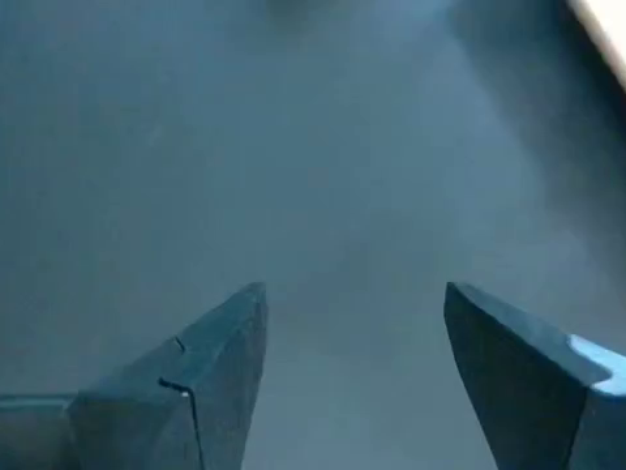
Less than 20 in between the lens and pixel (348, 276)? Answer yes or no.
Yes.
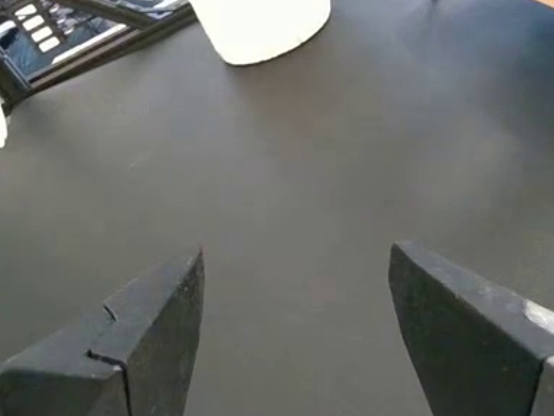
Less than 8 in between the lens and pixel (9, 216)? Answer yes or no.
No.
